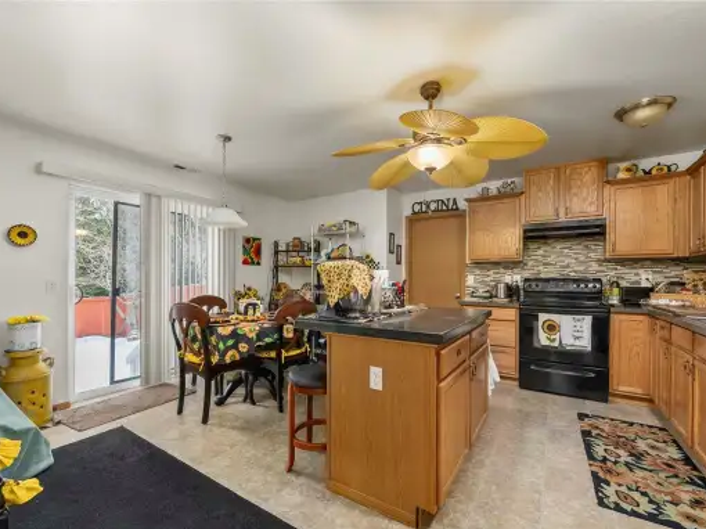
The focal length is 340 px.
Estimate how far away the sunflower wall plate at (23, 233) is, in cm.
274.6
